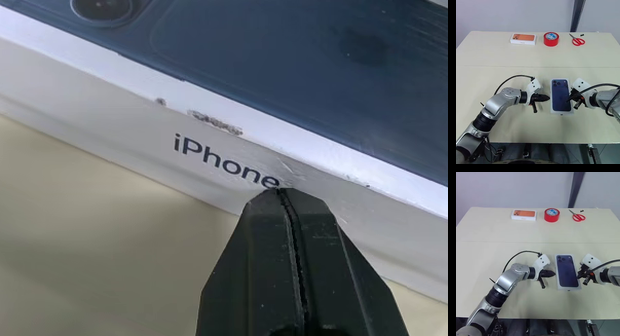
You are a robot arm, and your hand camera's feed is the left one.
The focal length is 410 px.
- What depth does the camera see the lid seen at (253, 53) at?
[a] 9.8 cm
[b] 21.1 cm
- [a] 9.8 cm
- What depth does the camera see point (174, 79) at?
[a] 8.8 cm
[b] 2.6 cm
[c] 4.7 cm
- [a] 8.8 cm
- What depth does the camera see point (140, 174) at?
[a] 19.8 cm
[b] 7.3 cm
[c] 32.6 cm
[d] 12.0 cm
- [d] 12.0 cm
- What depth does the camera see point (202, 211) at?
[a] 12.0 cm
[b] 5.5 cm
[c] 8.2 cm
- [a] 12.0 cm
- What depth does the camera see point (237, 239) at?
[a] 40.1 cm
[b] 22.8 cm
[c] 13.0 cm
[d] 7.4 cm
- [d] 7.4 cm
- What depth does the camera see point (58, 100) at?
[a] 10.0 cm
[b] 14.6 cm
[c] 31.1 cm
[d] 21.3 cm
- [a] 10.0 cm
